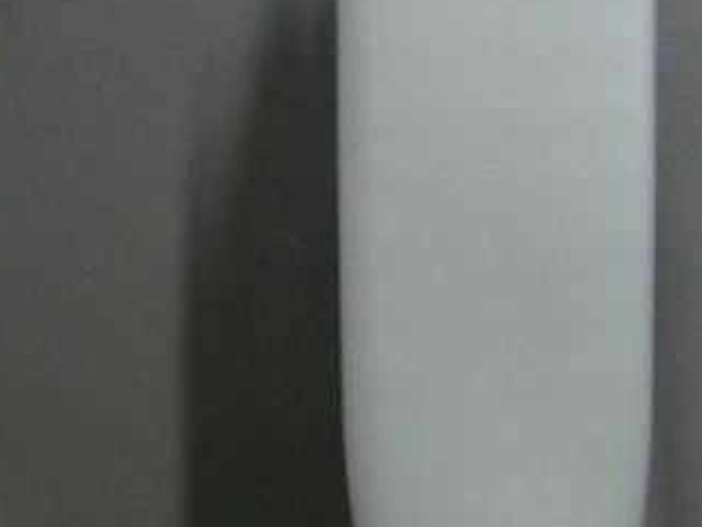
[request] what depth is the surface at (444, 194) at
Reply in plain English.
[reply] The range from the camera to the surface at (444, 194) is 12.8 cm.
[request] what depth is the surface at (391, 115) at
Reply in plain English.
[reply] The range from the camera to the surface at (391, 115) is 12.9 cm.
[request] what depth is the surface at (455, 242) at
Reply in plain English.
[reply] The range from the camera to the surface at (455, 242) is 12.7 cm.
